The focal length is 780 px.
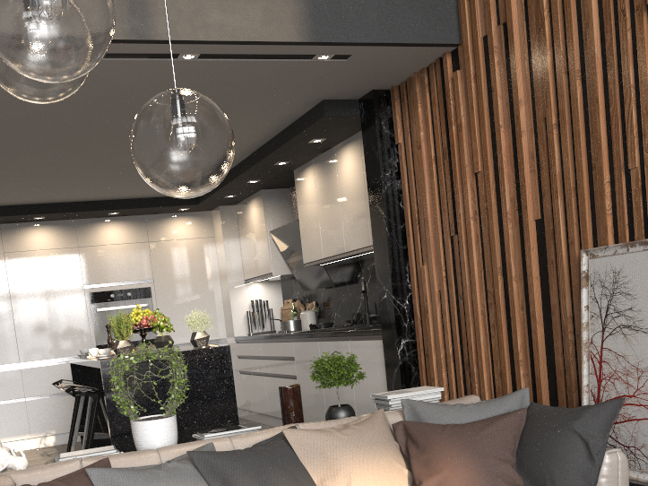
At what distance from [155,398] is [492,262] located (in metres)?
2.40

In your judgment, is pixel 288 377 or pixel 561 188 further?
pixel 288 377

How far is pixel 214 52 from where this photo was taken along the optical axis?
4138mm

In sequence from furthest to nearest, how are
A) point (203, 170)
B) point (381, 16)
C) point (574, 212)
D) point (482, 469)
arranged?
point (381, 16) > point (574, 212) > point (482, 469) > point (203, 170)

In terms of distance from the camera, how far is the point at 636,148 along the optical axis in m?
3.42

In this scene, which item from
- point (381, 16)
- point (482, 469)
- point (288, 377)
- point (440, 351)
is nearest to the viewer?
point (482, 469)

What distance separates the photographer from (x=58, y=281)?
8.04m

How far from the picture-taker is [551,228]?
12.8 ft

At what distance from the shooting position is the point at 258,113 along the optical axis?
540 cm

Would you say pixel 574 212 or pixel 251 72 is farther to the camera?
pixel 251 72

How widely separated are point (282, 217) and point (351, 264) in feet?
3.73

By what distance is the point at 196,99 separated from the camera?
179 cm

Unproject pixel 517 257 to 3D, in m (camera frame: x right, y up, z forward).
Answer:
(0.99, -0.08, 4.13)

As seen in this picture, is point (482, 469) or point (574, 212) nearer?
point (482, 469)

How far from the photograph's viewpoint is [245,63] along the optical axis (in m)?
4.36

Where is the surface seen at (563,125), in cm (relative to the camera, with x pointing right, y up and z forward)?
(108, 52, 380)

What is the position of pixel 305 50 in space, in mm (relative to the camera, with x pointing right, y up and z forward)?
(-103, 966, 4298)

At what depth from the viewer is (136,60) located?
4.10m

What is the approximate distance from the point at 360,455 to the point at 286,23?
218cm

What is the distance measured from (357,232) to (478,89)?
1.83 m

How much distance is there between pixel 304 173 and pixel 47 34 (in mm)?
5430

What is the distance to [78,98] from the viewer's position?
15.0ft

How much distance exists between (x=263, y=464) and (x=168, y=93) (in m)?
1.73
